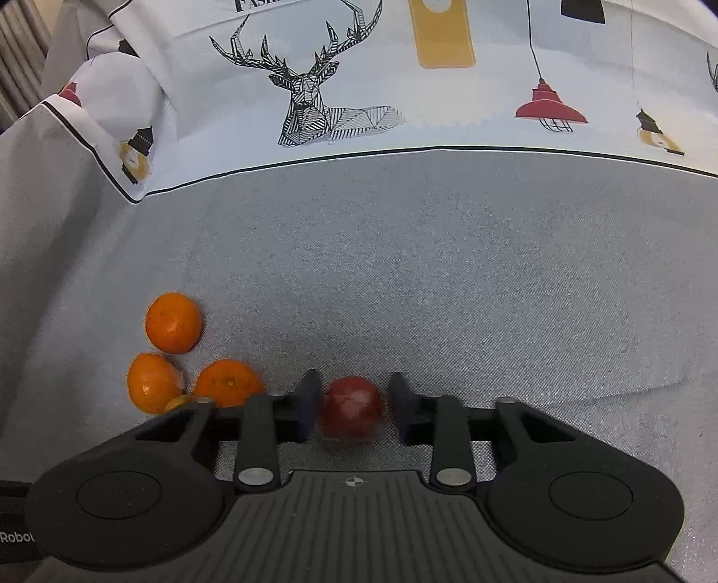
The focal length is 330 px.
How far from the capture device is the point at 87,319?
23.9 cm

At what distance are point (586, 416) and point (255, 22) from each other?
0.46 m

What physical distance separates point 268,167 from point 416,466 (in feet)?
0.88

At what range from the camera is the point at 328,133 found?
0.30m

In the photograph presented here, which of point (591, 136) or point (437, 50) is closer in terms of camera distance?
point (591, 136)

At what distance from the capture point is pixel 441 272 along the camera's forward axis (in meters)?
0.20

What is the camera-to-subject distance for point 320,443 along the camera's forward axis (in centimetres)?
15.9

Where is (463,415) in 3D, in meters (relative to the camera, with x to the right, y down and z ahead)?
(0.029, 0.031, 0.084)

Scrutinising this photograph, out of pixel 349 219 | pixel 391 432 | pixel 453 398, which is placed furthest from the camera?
pixel 349 219

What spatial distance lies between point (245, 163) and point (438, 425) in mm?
304

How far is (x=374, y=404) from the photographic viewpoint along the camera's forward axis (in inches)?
5.22

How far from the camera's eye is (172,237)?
10.31 inches

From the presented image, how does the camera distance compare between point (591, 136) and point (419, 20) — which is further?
point (419, 20)

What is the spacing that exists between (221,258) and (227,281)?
2.4cm

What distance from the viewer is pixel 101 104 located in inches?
9.46

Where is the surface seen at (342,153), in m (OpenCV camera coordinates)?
(-0.013, -0.129, 0.275)

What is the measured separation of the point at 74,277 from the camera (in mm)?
250

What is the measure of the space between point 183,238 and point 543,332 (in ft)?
0.91

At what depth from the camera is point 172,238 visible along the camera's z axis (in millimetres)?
262

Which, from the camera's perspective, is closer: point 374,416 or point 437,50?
point 374,416

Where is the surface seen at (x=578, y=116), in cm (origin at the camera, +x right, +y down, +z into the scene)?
(22.8, -18.9, 24.9)

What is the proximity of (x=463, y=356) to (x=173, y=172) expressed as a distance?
0.36 meters

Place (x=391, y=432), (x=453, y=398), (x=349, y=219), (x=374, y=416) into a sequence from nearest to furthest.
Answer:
1. (x=453, y=398)
2. (x=374, y=416)
3. (x=391, y=432)
4. (x=349, y=219)
